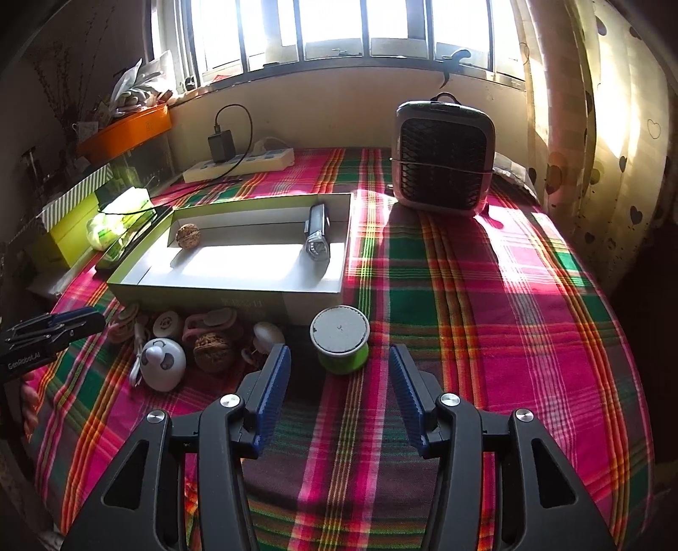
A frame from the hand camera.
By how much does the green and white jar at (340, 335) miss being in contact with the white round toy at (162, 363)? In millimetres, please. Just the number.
93
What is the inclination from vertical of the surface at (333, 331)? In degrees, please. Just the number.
86
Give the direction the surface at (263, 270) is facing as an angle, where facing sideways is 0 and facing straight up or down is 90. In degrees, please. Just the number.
87
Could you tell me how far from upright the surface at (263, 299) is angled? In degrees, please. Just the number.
4
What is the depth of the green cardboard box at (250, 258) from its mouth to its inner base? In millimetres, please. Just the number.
35
